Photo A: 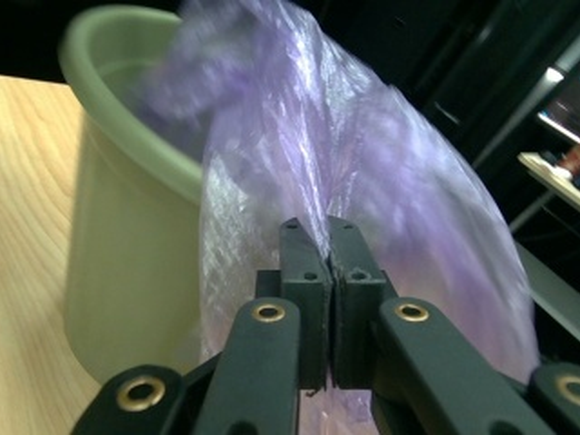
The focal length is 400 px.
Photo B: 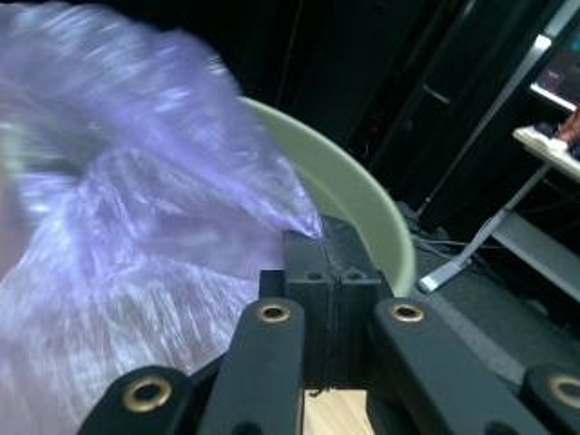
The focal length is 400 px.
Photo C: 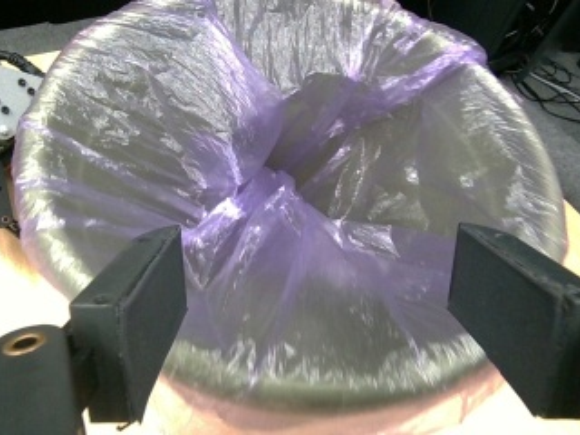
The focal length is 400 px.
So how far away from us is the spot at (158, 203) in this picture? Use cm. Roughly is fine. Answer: 17 cm
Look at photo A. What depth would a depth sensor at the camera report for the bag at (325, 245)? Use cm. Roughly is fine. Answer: 10 cm
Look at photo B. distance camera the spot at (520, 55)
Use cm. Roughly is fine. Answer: 172 cm
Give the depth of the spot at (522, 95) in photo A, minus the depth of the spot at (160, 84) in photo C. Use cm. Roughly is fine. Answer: 161 cm
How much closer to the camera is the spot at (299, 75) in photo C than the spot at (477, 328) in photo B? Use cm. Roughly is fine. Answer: 146 cm
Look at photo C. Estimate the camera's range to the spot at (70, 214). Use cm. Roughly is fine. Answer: 14 cm
